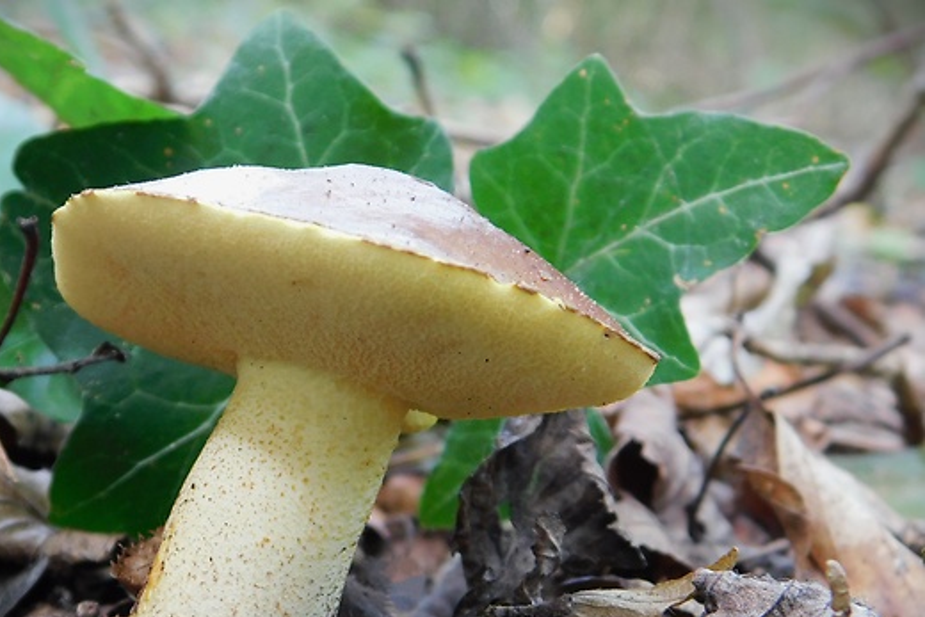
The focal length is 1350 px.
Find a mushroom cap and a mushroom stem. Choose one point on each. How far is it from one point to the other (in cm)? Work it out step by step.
Mushroom cap: at (340, 288), depth ≈ 13.7 cm
Mushroom stem: at (264, 543), depth ≈ 15.4 cm
Difference in the image plane ≈ 2.9 cm
Depth difference = 15.4 − 13.7 = 1.7 cm
Distance = √(difference in the image plane² + depth difference²) = √(2.9² + 1.7²) = 3.4 cm
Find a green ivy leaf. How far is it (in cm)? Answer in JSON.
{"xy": [225, 130], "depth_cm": 19.1}
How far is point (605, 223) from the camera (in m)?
0.191
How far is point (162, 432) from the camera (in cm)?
19.0
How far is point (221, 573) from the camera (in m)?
0.153
